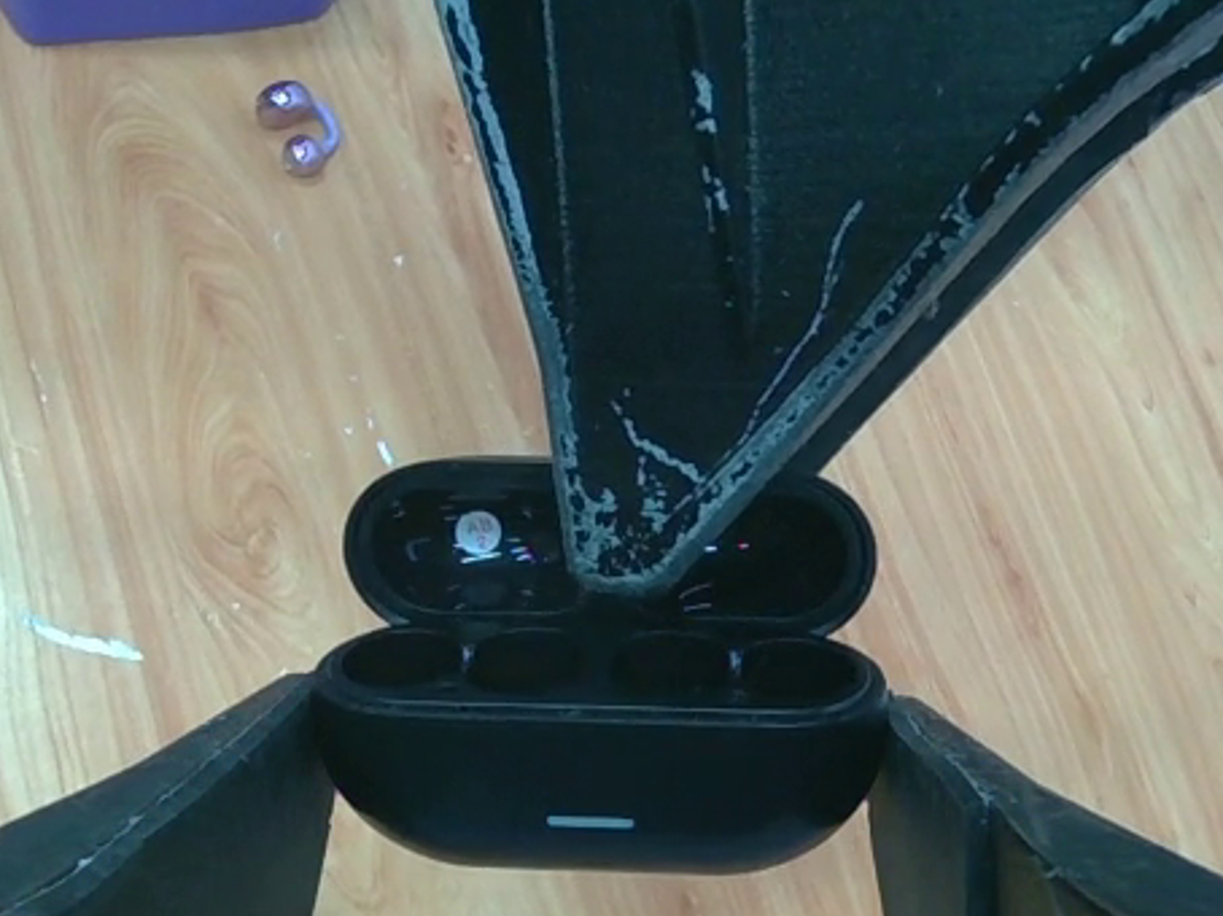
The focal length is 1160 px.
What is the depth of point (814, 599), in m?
0.144
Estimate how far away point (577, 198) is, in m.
0.115
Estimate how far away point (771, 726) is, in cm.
12.4
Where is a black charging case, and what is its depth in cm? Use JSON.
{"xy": [567, 728], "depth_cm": 12.5}
